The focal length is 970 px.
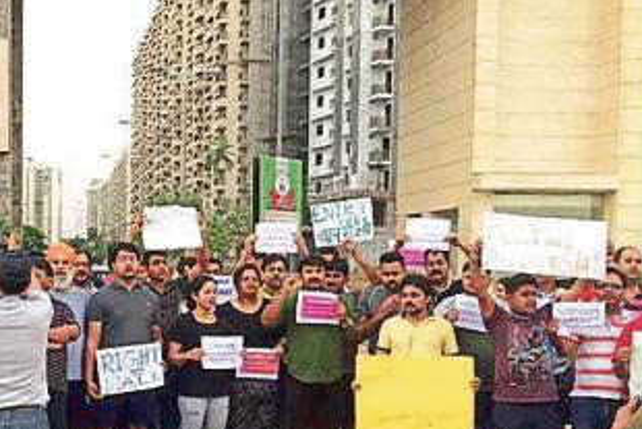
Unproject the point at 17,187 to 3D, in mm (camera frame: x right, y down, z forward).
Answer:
(-4850, -443, 15208)

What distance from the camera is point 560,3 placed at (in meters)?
15.5

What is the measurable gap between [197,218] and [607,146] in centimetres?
933

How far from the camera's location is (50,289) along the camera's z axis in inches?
240

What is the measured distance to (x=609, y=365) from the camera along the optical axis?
5.91 meters

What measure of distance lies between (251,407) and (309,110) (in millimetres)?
64840

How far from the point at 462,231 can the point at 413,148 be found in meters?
2.82

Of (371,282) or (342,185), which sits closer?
(371,282)

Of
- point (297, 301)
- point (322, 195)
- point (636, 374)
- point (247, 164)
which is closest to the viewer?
point (636, 374)

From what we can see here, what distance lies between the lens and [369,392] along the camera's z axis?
5.96 meters

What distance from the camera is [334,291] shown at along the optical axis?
6.59 m

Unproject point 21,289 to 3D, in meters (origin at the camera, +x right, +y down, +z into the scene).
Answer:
(-1.38, 0.34, 4.36)

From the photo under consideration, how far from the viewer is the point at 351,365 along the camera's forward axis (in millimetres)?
6632

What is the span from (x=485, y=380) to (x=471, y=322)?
0.40 meters

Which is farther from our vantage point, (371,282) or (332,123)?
(332,123)

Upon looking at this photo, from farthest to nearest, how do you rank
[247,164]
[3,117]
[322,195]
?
[247,164]
[322,195]
[3,117]

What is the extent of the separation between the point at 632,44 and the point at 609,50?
0.39m

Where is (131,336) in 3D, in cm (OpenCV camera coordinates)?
(-122, 78, 614)

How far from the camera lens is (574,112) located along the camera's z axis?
50.9ft

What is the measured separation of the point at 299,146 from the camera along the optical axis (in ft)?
241

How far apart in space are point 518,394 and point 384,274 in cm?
130

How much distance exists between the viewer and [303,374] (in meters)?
6.36

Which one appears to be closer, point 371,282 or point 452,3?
point 371,282
